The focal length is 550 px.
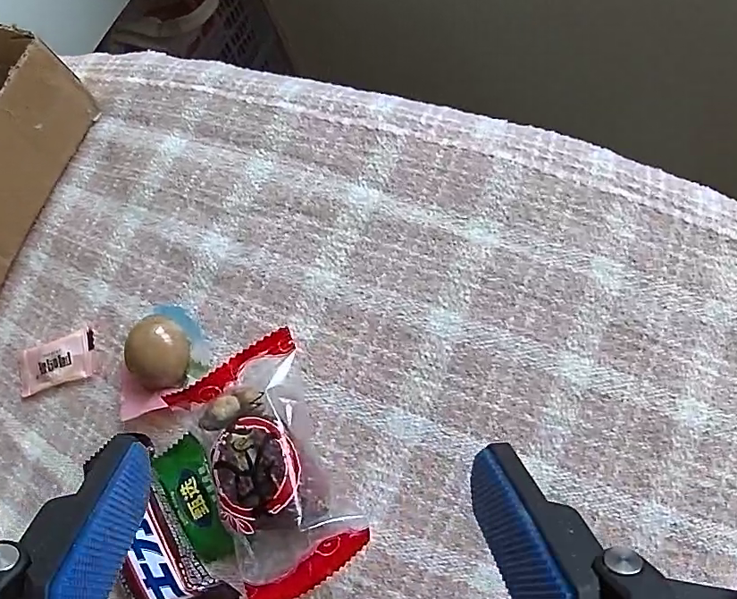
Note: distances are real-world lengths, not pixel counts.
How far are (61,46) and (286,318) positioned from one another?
16.87 inches

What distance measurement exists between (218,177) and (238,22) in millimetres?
604

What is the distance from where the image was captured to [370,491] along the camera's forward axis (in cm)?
18.0

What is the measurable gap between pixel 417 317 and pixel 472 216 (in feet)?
0.145

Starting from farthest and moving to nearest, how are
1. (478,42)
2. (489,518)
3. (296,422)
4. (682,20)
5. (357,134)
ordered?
(478,42)
(682,20)
(357,134)
(296,422)
(489,518)

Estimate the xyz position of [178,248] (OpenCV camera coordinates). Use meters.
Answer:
(-0.080, -0.022, 0.221)

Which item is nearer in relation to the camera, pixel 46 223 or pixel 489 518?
pixel 489 518

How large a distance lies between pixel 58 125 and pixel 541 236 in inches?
9.05

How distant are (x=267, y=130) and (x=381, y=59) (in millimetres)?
624

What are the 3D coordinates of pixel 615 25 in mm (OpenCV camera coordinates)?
(295, -315, 538)

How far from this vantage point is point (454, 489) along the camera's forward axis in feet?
0.577

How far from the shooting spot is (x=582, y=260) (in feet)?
0.627

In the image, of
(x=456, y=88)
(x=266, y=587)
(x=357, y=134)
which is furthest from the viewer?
(x=456, y=88)

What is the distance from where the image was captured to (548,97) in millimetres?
709

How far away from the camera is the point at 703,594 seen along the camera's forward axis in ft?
0.227

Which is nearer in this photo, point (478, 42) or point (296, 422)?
point (296, 422)

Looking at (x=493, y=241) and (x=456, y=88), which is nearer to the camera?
(x=493, y=241)

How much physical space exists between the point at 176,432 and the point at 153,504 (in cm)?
3.3

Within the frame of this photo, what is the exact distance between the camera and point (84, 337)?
0.704 ft

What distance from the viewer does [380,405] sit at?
0.619 ft

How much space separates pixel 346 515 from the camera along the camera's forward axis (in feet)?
0.585

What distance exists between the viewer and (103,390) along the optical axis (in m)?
0.209

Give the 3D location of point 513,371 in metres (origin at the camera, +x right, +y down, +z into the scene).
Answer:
(0.050, 0.024, 0.184)
